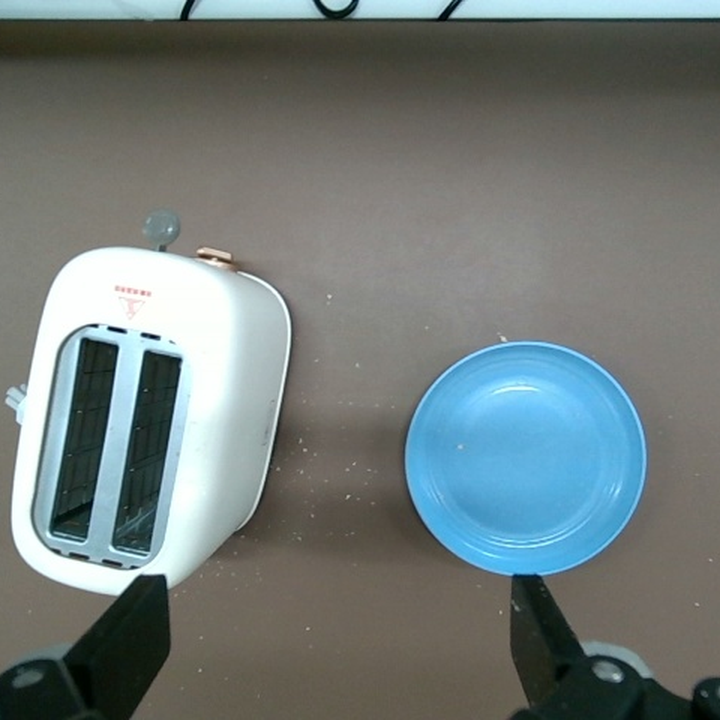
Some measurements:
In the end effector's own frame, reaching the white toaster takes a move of 13.6 cm to the left, 1.6 cm up and 20.6 cm forward.
